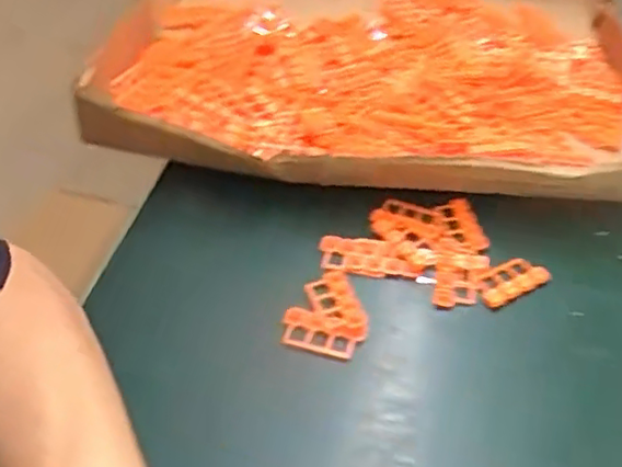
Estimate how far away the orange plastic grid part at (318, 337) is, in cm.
43.4
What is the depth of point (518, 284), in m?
0.474
